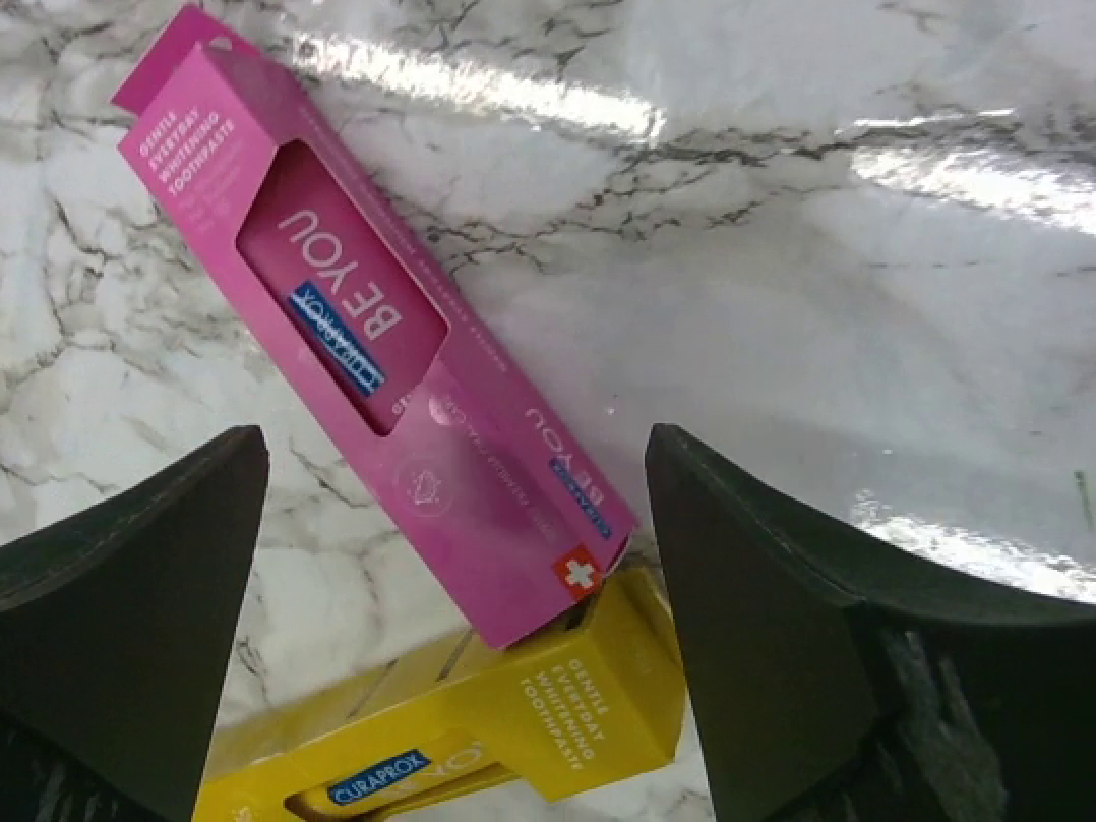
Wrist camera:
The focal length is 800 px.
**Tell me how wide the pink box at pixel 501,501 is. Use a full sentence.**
Measured across, the pink box at pixel 501,501 comes to 4.8 cm.

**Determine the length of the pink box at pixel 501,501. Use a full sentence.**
Lengthwise, the pink box at pixel 501,501 comes in at around 17.0 cm.

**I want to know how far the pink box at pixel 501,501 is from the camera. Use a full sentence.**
Relative to the camera, the pink box at pixel 501,501 sits at a depth of 17.9 cm.

